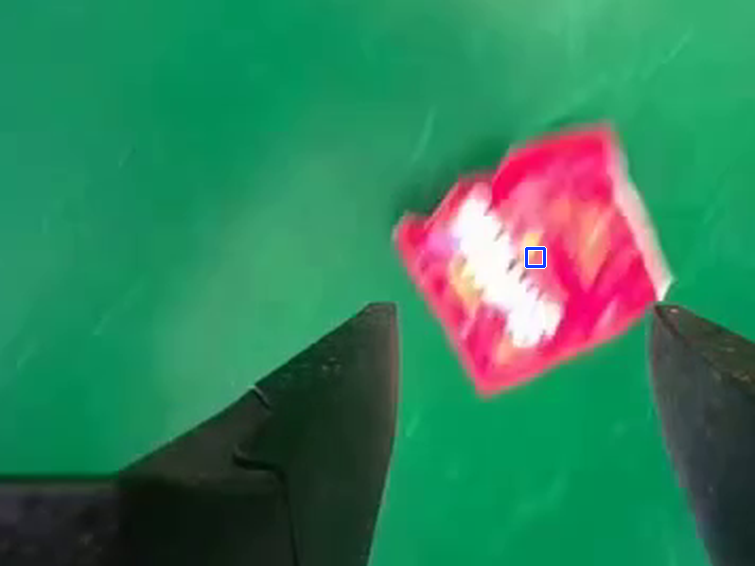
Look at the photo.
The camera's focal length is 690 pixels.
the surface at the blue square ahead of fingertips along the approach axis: 4.1 inches
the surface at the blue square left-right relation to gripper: right
